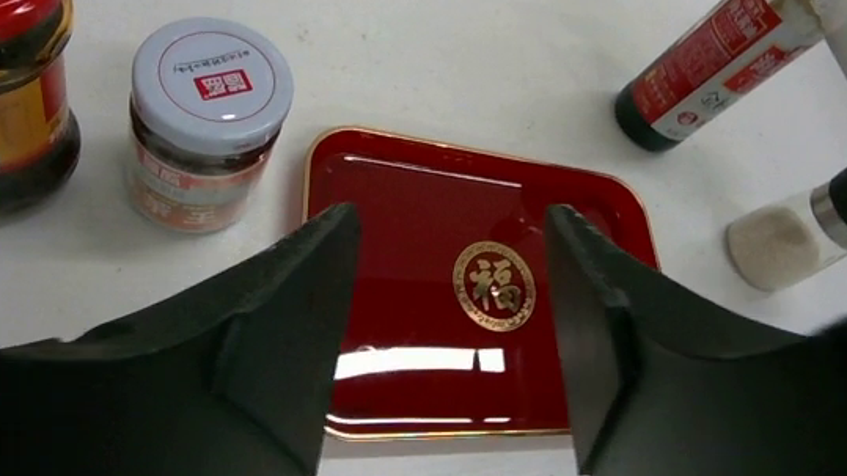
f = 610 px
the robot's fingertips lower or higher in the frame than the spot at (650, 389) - Higher
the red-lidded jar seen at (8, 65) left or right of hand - Left
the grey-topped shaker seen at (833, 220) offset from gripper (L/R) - 25.5cm to the right
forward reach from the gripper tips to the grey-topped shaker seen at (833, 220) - 14.5cm
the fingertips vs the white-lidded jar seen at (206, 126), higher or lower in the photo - Lower
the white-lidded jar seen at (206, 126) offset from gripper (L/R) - 9.5cm to the left
